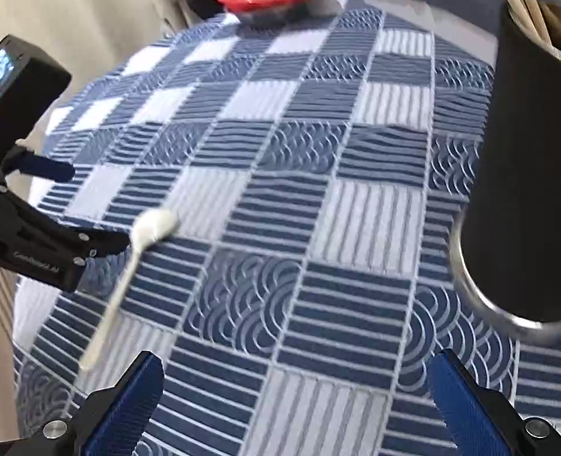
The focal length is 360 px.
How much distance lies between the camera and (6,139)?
0.132m

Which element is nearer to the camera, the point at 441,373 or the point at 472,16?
the point at 441,373

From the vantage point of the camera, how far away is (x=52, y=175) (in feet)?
0.841

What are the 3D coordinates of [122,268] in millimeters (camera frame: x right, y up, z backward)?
(-135, -33, -284)

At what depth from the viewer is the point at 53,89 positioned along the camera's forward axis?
138 mm

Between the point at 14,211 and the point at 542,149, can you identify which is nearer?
the point at 542,149

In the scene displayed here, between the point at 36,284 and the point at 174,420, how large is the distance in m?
0.224

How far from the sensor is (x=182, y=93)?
44.5 centimetres

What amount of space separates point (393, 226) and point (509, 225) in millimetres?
105

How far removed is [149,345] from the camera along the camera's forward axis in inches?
9.23

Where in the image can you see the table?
(351, 231)

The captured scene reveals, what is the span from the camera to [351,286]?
226 mm

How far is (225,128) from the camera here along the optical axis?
366 millimetres

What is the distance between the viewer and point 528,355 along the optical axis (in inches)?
6.57

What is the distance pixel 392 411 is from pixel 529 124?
0.521 ft

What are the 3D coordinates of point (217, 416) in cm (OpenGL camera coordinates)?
(-3.9, -11.3, -19.5)

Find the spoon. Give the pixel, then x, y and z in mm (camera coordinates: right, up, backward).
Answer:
(129, 278), at (-123, -39, -273)

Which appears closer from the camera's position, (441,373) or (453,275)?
(441,373)

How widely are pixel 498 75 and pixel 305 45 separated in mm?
380
